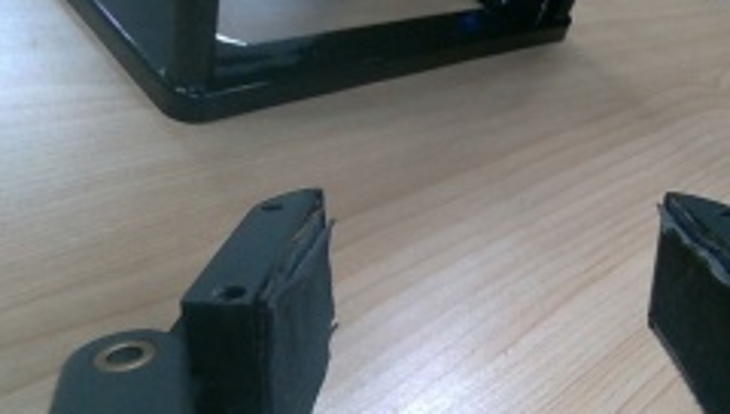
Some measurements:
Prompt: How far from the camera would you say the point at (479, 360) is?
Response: 217 millimeters

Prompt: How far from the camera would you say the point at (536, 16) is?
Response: 399 millimeters

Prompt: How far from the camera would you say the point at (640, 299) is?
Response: 258 millimeters

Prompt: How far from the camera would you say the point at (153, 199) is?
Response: 236 millimeters

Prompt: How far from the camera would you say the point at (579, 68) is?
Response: 395 millimeters

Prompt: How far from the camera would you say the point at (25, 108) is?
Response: 254 millimeters

